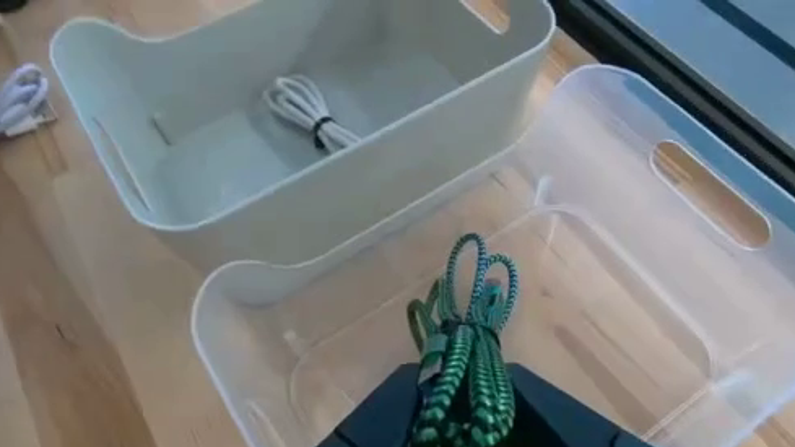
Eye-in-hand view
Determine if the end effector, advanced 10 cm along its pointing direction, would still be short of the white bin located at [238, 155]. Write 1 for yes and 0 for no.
1

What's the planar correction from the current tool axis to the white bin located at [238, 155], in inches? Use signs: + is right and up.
(-4.4, 1.0)

